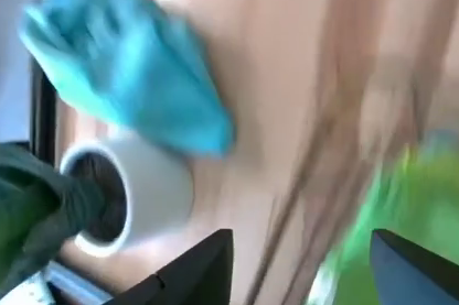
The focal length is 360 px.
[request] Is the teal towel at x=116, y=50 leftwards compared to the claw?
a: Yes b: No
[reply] a
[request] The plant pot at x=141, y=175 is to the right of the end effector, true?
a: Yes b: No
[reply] b
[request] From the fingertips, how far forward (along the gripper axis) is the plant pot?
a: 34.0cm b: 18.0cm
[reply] b
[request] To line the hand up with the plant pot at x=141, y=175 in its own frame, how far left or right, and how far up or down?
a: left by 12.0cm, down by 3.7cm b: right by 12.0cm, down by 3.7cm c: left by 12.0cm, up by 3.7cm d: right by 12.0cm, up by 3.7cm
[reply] a
